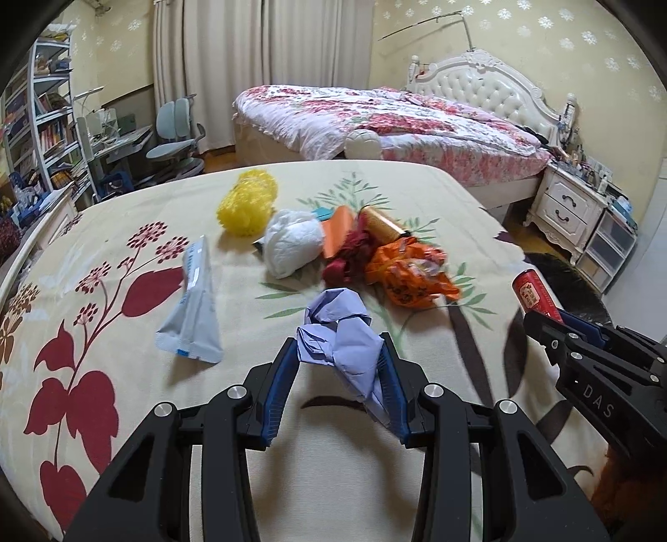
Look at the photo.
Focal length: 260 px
- Would point (181,230) be farther from the viewpoint than point (388,372)?
- Yes.
- Tell me the distance between point (418,346) and point (390,312). I need it in cm. Use a full sentence.
- The distance of point (418,346) from point (390,312) is about 3.2 cm.
- Tell me how far into the scene point (280,199) sits, measured from the camera. I need it in cm. Use a full sentence.
- Looking through the camera, point (280,199) is about 29.0 cm away.
- I'm trying to tell which is farther from the camera, point (145,136) or point (418,346). Use a full sentence.
- When point (145,136) and point (418,346) are compared by camera distance, the farther is point (145,136).
